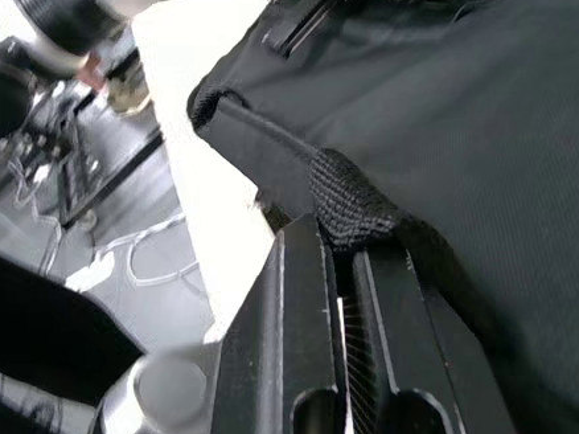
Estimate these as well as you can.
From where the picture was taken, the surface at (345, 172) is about 10 cm away.
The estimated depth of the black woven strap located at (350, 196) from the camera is 9 cm.
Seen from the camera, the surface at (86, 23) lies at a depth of 29 cm.
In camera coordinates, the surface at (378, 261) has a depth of 7 cm.
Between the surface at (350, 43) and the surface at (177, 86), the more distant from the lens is the surface at (177, 86).
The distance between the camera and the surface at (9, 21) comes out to 28 cm.
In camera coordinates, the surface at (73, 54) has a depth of 30 cm.
